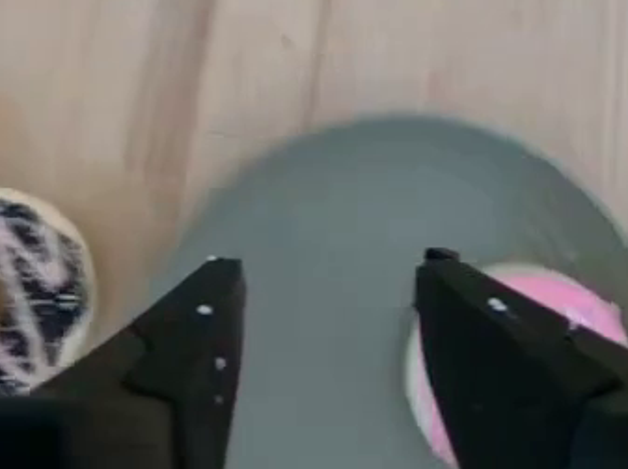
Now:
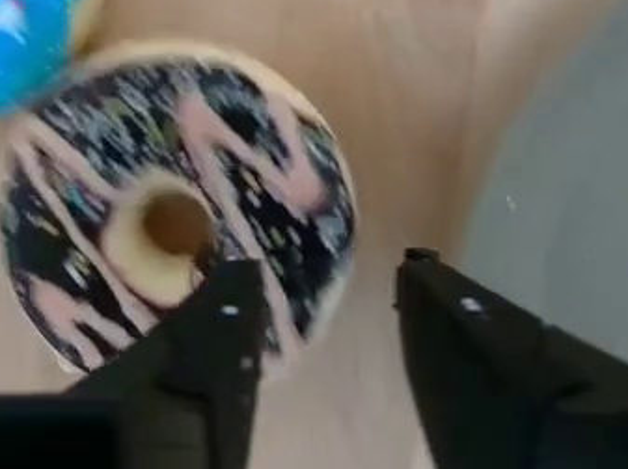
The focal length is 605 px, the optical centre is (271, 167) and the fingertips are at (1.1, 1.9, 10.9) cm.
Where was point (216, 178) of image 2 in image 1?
[7, 267]
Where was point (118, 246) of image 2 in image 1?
out of view
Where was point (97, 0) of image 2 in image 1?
out of view
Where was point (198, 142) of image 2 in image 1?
out of view
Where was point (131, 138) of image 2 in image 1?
out of view
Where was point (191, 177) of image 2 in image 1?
out of view
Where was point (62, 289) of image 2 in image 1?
out of view
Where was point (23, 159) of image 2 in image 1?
out of view
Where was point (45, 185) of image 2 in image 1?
out of view
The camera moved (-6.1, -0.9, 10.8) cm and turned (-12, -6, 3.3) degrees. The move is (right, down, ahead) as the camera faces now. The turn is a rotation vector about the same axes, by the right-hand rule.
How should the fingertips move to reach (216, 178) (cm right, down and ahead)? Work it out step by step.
Same point in image 1: (7, 267)
Lens distortion: small
Corrected for the turn = (7, 267) rotated by (12, 6, -3.3) degrees = (85, 150)
Disparity in x = 85 - 216 = -131 px
Pixels from centre = 85 - 271 = -186 px
Depth = (focal length * move right - pixels from centre * move ahead) / disparity = (605 * (-6.1) - (-186) * 10.8) / (-131) = (-3690.5 - (-2008.8)) / (-131) = -1681.7 / (-131) = 12.8 cm
Right of the camera = (x - centre x) * depth / focal length = (216 - 271) * 12.8 / 605 = -1.2 cm
Down from the camera = (y - centre y) * depth / focal length = (178 - 167) * 12.8 / 605 = 0.2 cm
From the fingertips = (right, down, depth) - fingertips = (-1.2, 0.2, 12.8) - (1.1, 1.9, 10.9) = (-2.3, -1.7, 1.9) cm
Would closing now pinch that exact spot? no
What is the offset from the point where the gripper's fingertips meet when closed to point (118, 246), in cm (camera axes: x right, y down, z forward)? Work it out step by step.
Same point in image 1: out of view, so can't triangulate
Estimated depth: about 13.1 cm
Right of the camera = (x - centre x) * depth / focal length = (118 - 271) * 13.1 / 605 = -3.3 cm
Down from the camera = (y - centre y) * depth / focal length = (246 - 167) * 13.1 / 605 = 1.7 cm
From the fingertips = (right, down, depth) - fingertips = (-3.3, 1.7, 13.1) - (1.1, 1.9, 10.9) = (-4.4, -0.2, 2.2) cm
Would closing now pinch that exact spot? no
